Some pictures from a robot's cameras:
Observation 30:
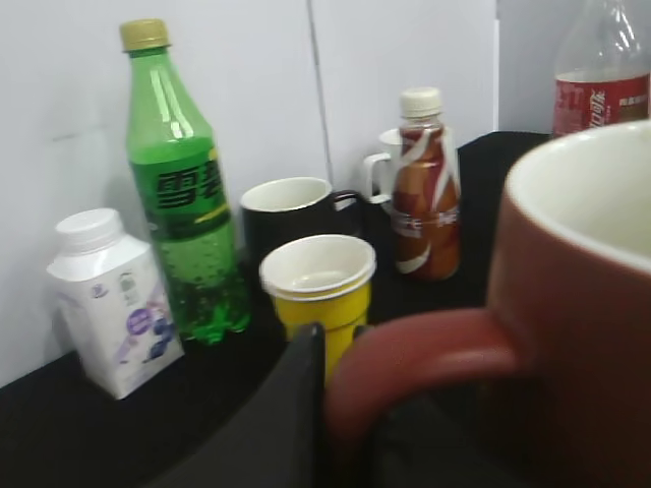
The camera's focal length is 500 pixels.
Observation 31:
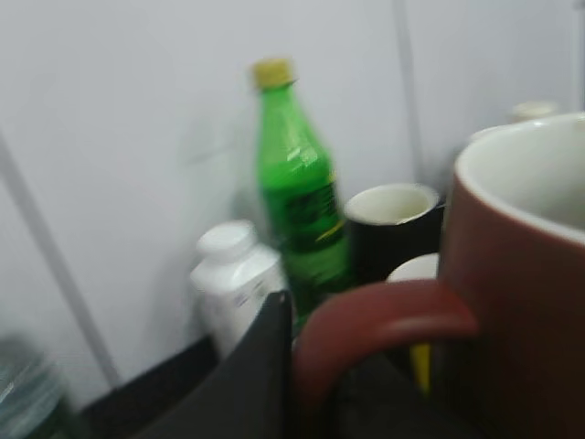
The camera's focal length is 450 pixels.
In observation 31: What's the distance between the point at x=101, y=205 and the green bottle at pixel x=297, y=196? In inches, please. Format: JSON {"answer_in": 5.8}
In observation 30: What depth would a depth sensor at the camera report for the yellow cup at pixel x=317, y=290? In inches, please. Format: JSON {"answer_in": 11.5}
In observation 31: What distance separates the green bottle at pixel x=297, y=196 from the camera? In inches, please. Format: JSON {"answer_in": 12.9}
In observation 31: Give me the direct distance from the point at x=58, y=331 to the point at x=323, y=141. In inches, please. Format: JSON {"answer_in": 11.3}
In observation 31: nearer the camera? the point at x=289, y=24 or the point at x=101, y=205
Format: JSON {"answer": "point at x=101, y=205"}
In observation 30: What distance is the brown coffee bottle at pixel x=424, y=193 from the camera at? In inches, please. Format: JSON {"answer_in": 16.3}
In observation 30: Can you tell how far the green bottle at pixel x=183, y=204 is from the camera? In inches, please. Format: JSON {"answer_in": 13.5}
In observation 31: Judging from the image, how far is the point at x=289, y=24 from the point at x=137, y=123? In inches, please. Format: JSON {"answer_in": 6.5}
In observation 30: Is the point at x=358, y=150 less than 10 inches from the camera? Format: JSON {"answer": false}
